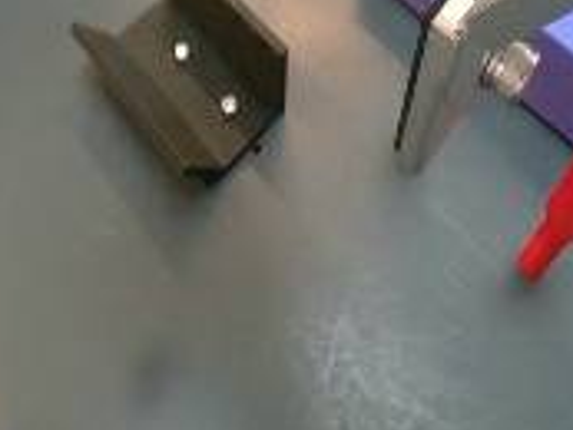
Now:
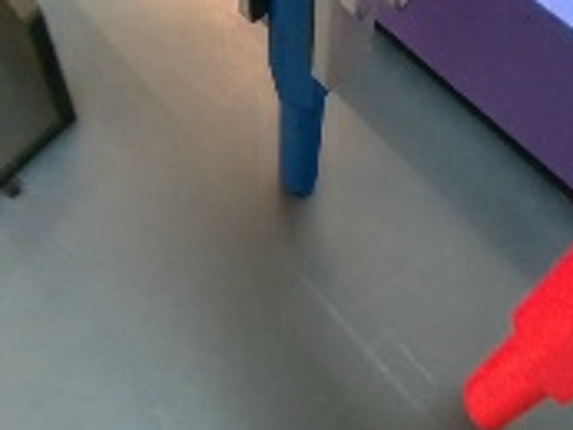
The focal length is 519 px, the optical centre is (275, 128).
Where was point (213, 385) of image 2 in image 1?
[381, 251]
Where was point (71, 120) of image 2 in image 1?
[282, 111]
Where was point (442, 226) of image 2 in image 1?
[505, 172]
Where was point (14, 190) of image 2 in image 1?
[256, 149]
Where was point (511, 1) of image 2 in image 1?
[547, 42]
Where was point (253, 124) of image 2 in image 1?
[389, 112]
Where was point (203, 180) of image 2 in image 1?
[363, 144]
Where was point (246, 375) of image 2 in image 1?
[399, 247]
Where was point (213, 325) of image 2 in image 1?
[378, 222]
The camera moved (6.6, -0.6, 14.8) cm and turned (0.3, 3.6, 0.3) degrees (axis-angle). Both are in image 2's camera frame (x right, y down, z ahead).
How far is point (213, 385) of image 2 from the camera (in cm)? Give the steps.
Match in image 1: (381, 251)
Lens distortion: small, but non-square pixels can throw off triangulation
Depth by eye ~ 16.9 cm
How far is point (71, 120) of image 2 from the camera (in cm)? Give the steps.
Match in image 1: (282, 111)
Lens distortion: small
With the camera's turn undone = (282, 111) rotated by (-0.3, -3.6, -0.3) degrees = (249, 114)
Disparity in x = 249 - 71 = 178 px
Pixels from centre = 249 - 275 = -26 px
Depth = (focal length * move right - pixels from centre * move ahead) / disparity = (519 * 6.6 - (-26) * 14.8) / 178 = (3425.4 - (-384.8)) / 178 = 3810.2 / 178 = 21.4 cm
